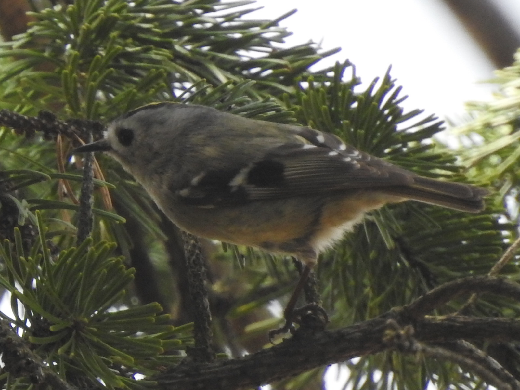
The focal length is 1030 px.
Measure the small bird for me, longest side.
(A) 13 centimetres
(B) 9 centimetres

B

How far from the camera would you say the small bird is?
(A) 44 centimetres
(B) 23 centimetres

B

